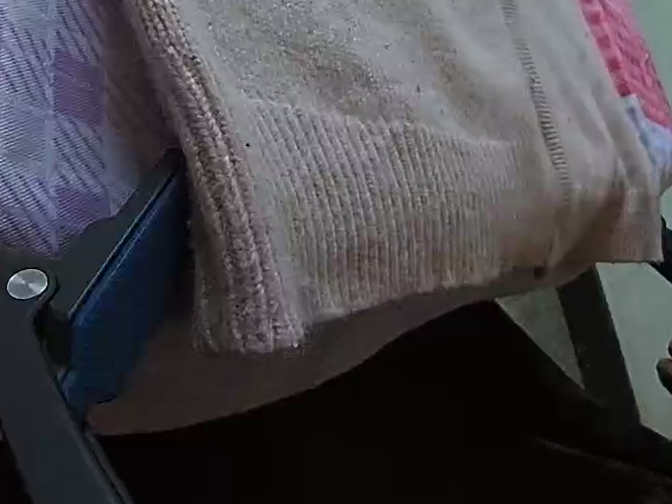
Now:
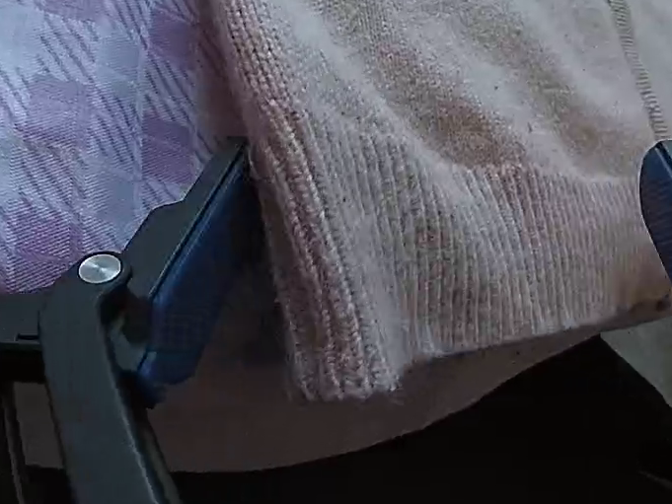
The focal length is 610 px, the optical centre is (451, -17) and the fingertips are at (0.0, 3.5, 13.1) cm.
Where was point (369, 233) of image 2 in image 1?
[269, 184]
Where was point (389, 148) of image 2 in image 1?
[285, 99]
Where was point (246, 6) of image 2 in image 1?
out of view
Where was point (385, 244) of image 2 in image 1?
[283, 199]
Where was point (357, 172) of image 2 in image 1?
[257, 121]
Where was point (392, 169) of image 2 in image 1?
[288, 121]
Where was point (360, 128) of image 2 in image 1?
[258, 76]
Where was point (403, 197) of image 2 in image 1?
[299, 151]
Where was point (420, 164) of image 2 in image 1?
[316, 117]
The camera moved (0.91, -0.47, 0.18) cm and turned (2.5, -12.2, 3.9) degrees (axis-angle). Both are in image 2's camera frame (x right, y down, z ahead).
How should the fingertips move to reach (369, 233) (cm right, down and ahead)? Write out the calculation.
Same point in image 1: (269, 184)
Lens distortion: too large to triangulate
Depth ≈ 12.0 cm
Right of the camera ≈ -1.7 cm
Down from the camera ≈ 5.3 cm
Offset = (right, down, depth) - fingertips = (-1.7, 5.3, 12.0) - (0.0, 3.5, 13.1) = (-1.7, 1.8, -1.1) cm
Would closing now pinch that exact spot? maybe
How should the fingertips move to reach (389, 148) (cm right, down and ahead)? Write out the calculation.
Same point in image 1: (285, 99)
Lens distortion: small
With the camera's turn undone = (285, 99) rotated by (-2.5, 12.2, -3.9) degrees = (427, 129)
Disparity in x = 427 - 389 = 38 px
Pixels from centre = 427 - 451 = -24 px
Depth = (focal length · move right - pixels from centre · move ahead) / disparity = (610 · 0.91 - (-24) · 0.18) / 38 = (555.1 - (-4.32)) / 38 = 559.42 / 38 = 14.7 cm
Right of the camera = (x - centre x) · depth / focal length = (389 - 451) · 14.7 / 610 = -1.5 cm
Down from the camera = (y - centre y) · depth / focal length = (148 - (-17)) · 14.7 / 610 = 4.0 cm
Offset = (right, down, depth) - fingertips = (-1.5, 4.0, 14.7) - (0.0, 3.5, 13.1) = (-1.5, 0.5, 1.6) cm
Would closing now pinch that exact spot? maybe
